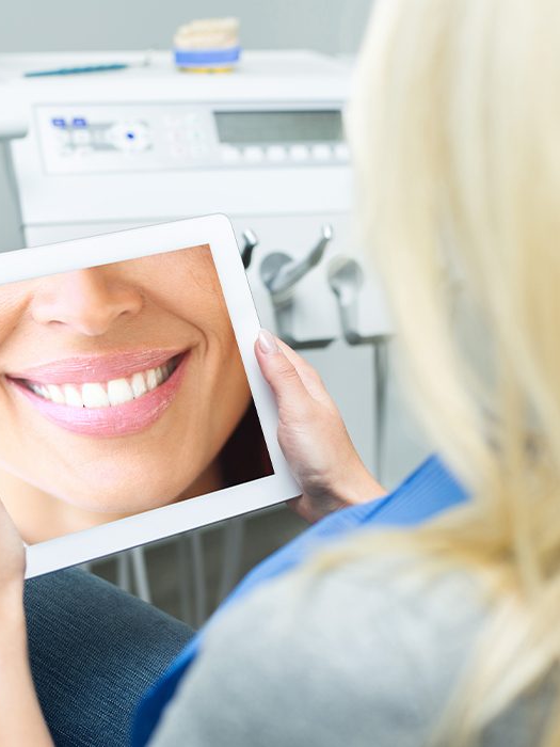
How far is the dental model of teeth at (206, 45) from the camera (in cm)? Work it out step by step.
Edge pixels: (173, 44), (239, 44)
Real size across the line of sight ≈ 8.3 cm
Apparent size = 239 − 173 = 66 px
Focal length ≈ 980 px
Depth = focal length × real size / apparent size = 980 × 8.3 / 66 = 123.2 cm
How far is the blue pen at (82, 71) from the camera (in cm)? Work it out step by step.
Edge pixels: (24, 75), (128, 65)
Real size across the line of sight ≈ 12.8 cm
Apparent size = √((128 − 24)² + (75 − 65)²) = 104 px
Depth = focal length × real size / apparent size = 980 × 12.8 / 104 = 120.6 cm
